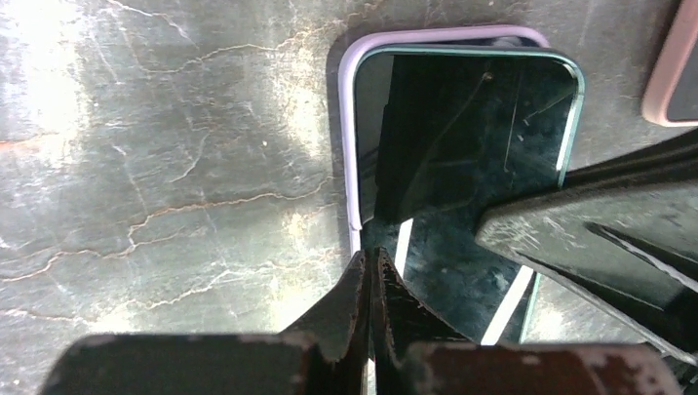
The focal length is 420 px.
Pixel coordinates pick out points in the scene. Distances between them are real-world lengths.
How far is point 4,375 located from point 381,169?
0.488 ft

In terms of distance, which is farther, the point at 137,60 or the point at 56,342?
the point at 56,342

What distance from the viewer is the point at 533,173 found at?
0.454 feet

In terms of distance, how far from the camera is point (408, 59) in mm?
138

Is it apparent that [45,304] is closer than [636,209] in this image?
No

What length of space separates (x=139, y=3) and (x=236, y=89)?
0.108 ft

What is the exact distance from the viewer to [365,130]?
0.488ft

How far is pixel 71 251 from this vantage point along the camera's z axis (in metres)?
0.139

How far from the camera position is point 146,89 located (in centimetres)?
12.7

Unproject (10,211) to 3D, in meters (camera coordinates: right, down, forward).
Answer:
(-0.098, 0.004, 0.128)

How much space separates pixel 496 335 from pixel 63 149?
168mm

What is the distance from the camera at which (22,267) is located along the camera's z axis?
13.7 centimetres

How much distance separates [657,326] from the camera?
13.2 cm

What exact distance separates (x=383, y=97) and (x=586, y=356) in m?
0.122

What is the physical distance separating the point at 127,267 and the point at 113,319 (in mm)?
23

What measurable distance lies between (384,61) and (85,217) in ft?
0.350

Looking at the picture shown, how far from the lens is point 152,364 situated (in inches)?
1.29

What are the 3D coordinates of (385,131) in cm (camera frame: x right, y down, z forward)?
(1.3, -2.3, 14.9)

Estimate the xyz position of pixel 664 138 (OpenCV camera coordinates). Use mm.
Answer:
(179, -34, 226)

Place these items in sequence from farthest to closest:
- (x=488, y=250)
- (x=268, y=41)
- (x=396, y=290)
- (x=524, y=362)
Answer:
(x=488, y=250)
(x=268, y=41)
(x=396, y=290)
(x=524, y=362)

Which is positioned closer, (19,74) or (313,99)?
(19,74)

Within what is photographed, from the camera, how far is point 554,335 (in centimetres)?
27.9

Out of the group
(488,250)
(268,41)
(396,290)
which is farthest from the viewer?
(488,250)
